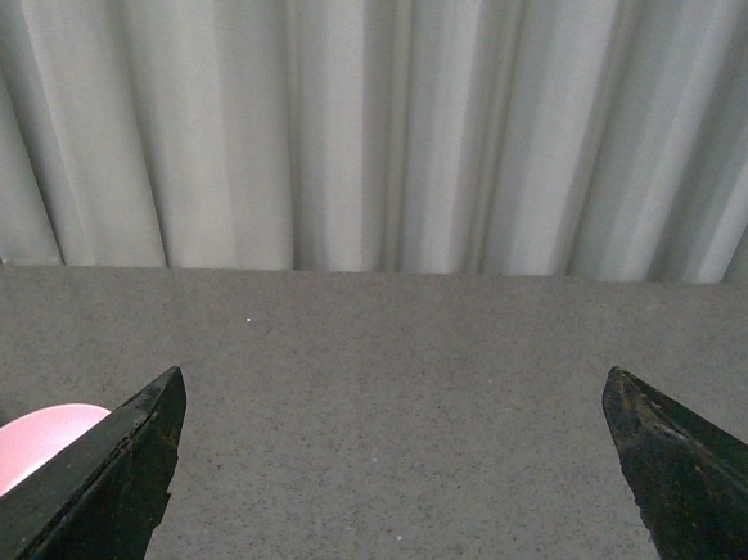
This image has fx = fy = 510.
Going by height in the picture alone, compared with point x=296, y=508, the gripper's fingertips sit higher.
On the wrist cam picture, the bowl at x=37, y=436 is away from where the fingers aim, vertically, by 255 mm down.
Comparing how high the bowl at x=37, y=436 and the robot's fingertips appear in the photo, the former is lower.
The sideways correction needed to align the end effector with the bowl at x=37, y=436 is 255 mm to the left.
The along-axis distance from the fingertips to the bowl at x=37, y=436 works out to 210 mm.
